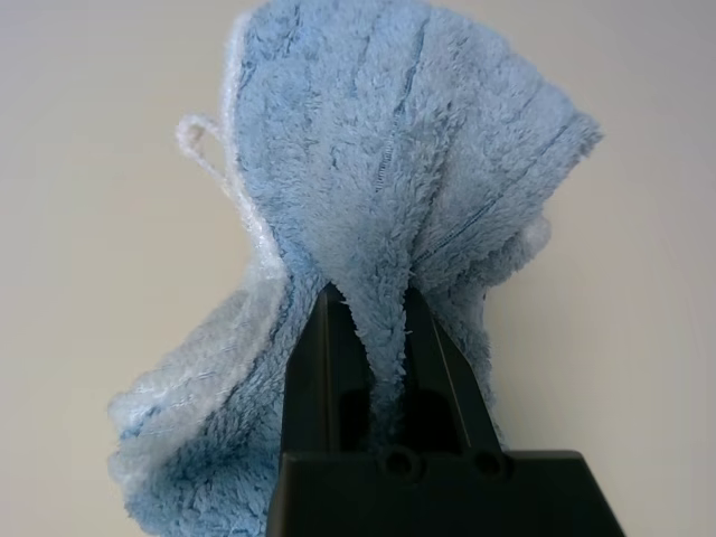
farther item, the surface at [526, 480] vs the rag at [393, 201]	the rag at [393, 201]
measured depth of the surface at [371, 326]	11 centimeters
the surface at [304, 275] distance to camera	13 centimeters
